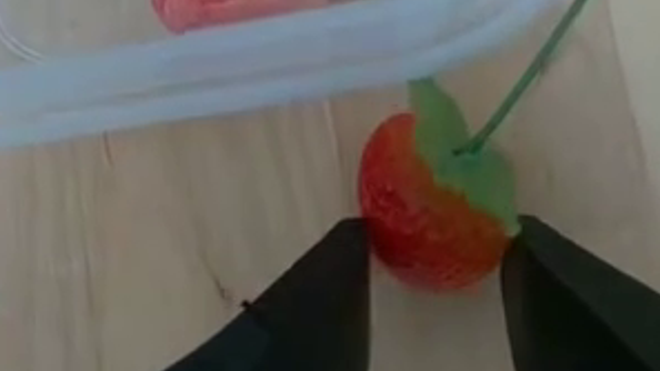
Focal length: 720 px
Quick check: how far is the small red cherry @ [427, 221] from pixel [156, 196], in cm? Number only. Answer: 4.8
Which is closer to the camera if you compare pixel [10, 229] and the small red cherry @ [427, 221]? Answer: small red cherry @ [427, 221]
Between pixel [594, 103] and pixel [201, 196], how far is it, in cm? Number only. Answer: 6.5
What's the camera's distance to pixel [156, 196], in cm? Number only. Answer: 12.3
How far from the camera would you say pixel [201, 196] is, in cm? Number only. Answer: 12.2
